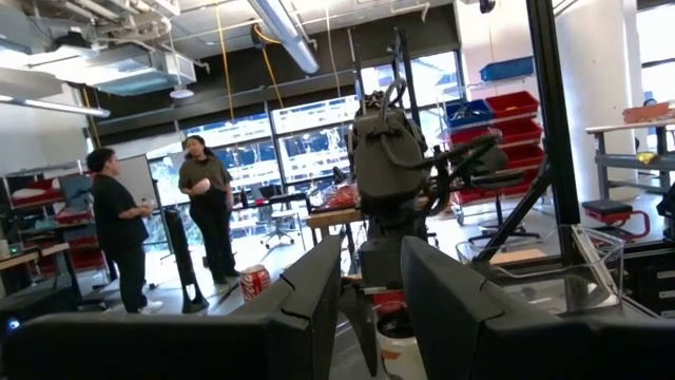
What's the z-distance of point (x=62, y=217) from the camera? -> It's roughly 3998 mm from the lens.
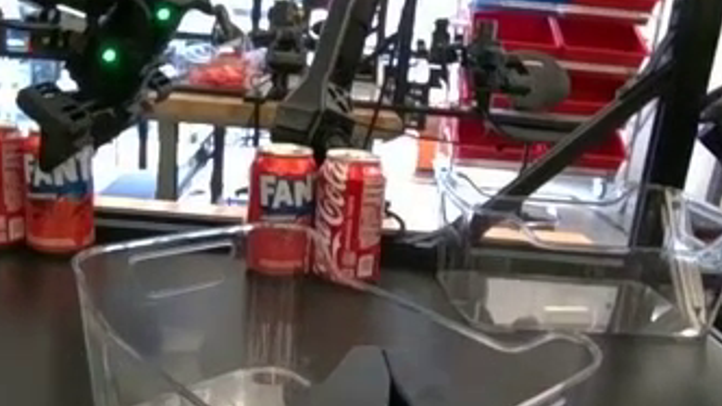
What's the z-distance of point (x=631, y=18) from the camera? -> It's roughly 3711 mm from the lens.
